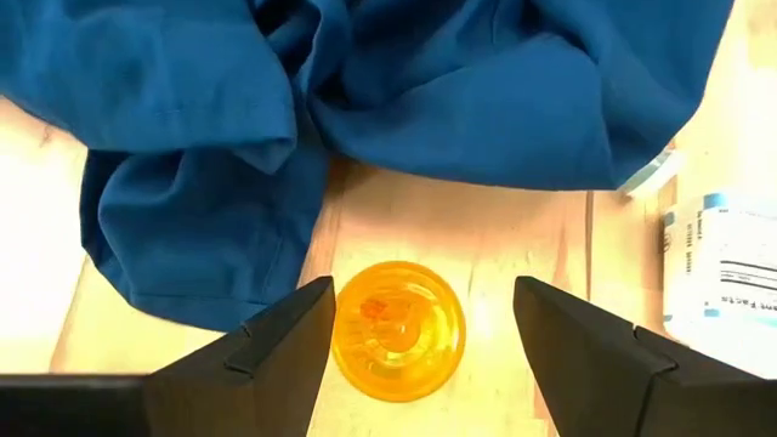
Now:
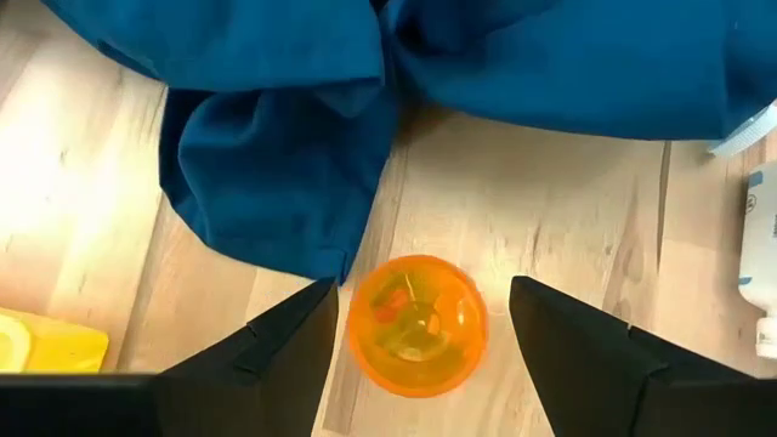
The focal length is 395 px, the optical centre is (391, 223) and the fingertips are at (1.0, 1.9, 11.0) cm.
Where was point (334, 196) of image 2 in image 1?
[265, 250]
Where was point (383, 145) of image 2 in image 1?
[314, 199]
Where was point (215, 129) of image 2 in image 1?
[136, 188]
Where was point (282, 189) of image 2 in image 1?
[209, 246]
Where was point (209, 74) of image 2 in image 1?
[125, 135]
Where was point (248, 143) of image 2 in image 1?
[170, 202]
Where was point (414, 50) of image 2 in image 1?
[335, 108]
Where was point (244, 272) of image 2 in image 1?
[171, 331]
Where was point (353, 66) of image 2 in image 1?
[267, 126]
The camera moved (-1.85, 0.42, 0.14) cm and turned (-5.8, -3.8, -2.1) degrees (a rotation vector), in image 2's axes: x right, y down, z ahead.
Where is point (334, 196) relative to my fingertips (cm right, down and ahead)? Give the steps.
Match in image 1: (265, 250)
Lens distortion: small
Without the rotation = (265, 250) rotated by (5.8, 3.8, 2.1) degrees = (293, 206)
Parallax in x = 293 - 334 = -41 px
Pixels from centre = 293 - 391 = -98 px
Depth = (focal length * move right - pixels from centre * move ahead) / parallax = (395 * (-1.85) - (-98) * 0.14) / (-41) = (-730.75 - (-13.72)) / (-41) = -717.03 / (-41) = 17.5 cm
Right of the camera = (x - centre x) * depth / focal length = (334 - 391) * 17.5 / 395 = -2.5 cm
Down from the camera = (y - centre y) * depth / focal length = (196 - 223) * 17.5 / 395 = -1.2 cm
Offset = (right, down, depth) - fingertips = (-2.5, -1.2, 17.5) - (1.0, 1.9, 11.0) = (-3.5, -3.1, 6.5) cm
Between the fingers? no
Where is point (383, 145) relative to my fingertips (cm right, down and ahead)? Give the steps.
Match in image 1: (314, 199)
Lens distortion: small
Without the rotation = (314, 199) rotated by (5.8, 3.8, 2.1) degrees = (342, 157)
Parallax in x = 342 - 383 = -41 px
Pixels from centre = 342 - 391 = -49 px
Depth = (focal length * move right - pixels from centre * move ahead) / parallax = (395 * (-1.85) - (-49) * 0.14) / (-41) = (-730.75 - (-6.86)) / (-41) = -723.89 / (-41) = 17.7 cm
Right of the camera = (x - centre x) * depth / focal length = (383 - 391) * 17.7 / 395 = -0.4 cm
Down from the camera = (y - centre y) * depth / focal length = (145 - 223) * 17.7 / 395 = -3.5 cm
Offset = (right, down, depth) - fingertips = (-0.4, -3.5, 17.7) - (1.0, 1.9, 11.0) = (-1.4, -5.4, 6.7) cm
Between the fingers? no
